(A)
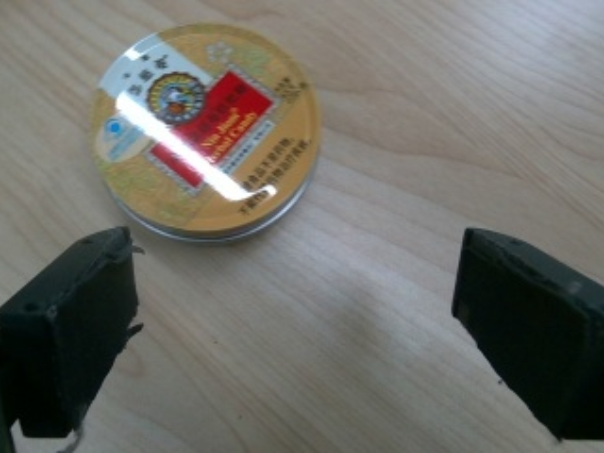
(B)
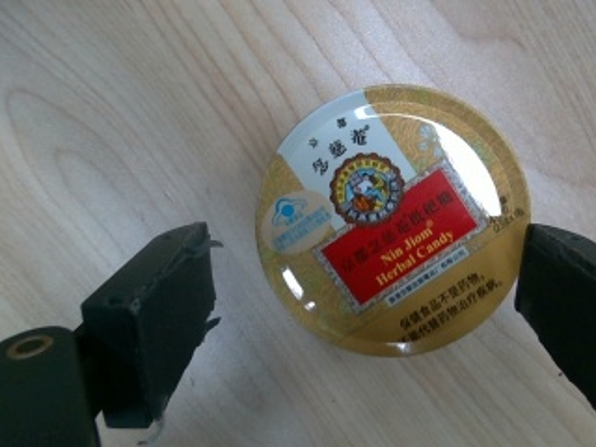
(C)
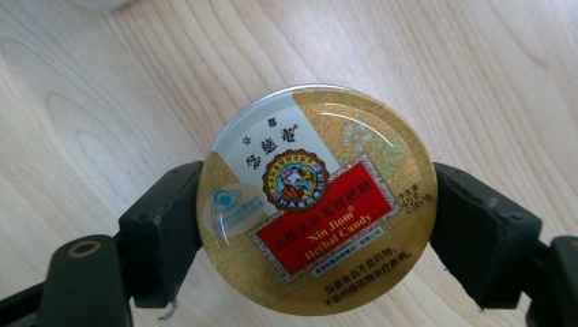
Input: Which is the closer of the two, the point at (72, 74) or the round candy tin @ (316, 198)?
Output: The round candy tin @ (316, 198).
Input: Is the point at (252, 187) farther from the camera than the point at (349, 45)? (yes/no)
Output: No.
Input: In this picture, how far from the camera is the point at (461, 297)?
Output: 18.5 centimeters.
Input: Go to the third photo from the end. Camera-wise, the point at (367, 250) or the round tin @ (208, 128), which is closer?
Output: The round tin @ (208, 128).
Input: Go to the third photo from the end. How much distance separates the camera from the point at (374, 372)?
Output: 13.0 centimeters.
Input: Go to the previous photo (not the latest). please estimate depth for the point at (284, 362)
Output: 13.2 centimeters.
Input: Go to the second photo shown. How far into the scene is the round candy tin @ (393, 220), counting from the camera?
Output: 10.0 centimeters.
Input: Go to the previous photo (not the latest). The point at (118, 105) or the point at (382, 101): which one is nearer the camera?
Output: The point at (382, 101).
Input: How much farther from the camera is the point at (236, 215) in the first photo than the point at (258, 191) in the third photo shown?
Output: 3.6 centimeters.
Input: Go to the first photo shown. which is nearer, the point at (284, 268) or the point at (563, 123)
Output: The point at (284, 268).
